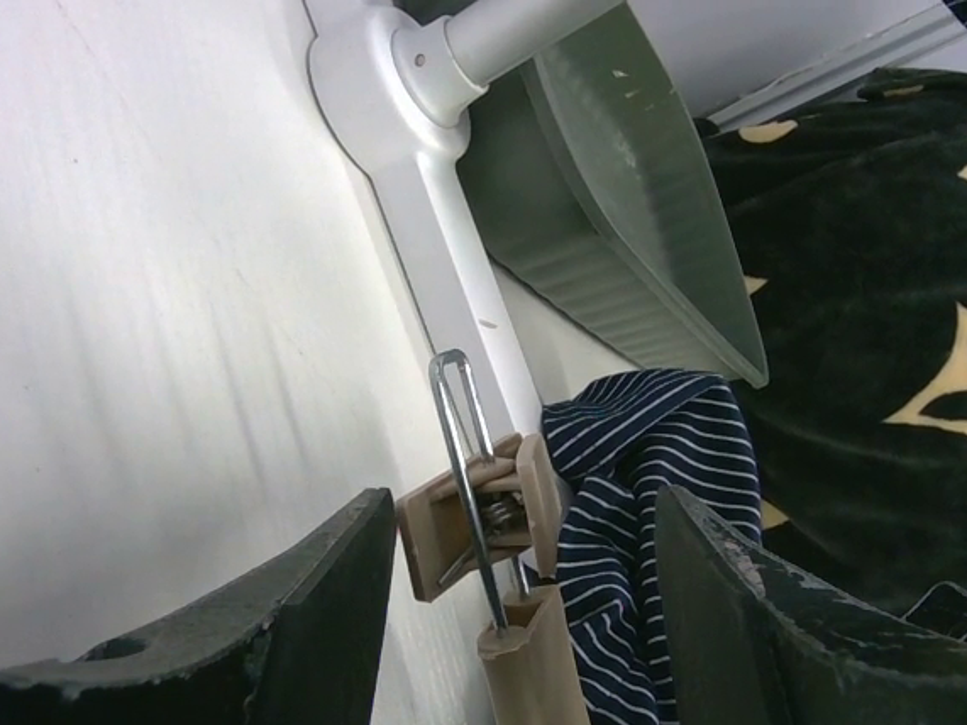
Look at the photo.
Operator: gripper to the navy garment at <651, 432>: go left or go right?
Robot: right
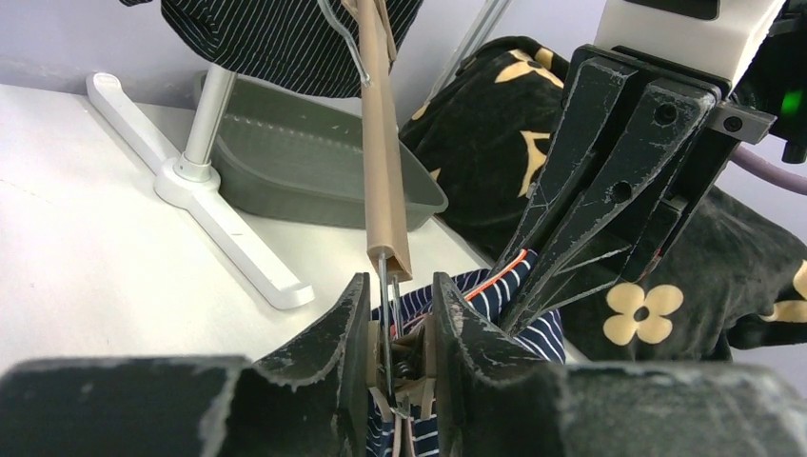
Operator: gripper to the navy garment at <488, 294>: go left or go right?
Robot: right
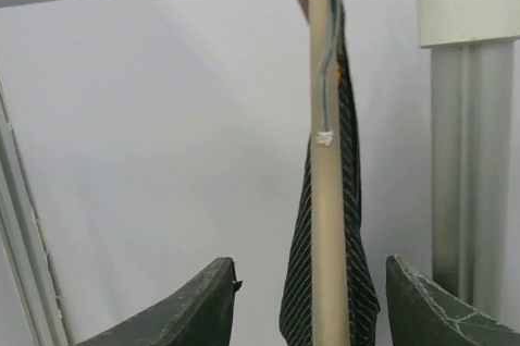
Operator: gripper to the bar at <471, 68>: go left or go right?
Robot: right
